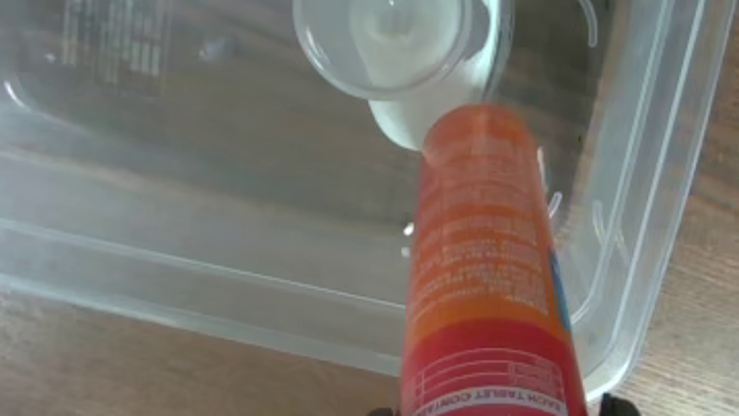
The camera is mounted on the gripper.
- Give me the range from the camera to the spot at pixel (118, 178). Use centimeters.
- That's 28.7 centimeters.
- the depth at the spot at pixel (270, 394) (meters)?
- Approximately 0.294 meters.
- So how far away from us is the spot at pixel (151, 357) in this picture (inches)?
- Close to 11.9 inches.
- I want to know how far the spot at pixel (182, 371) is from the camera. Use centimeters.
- Somewhere near 30.1 centimeters.
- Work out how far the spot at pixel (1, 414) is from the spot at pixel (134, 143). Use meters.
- Straight line: 0.146 meters.
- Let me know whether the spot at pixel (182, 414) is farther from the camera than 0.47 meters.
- no
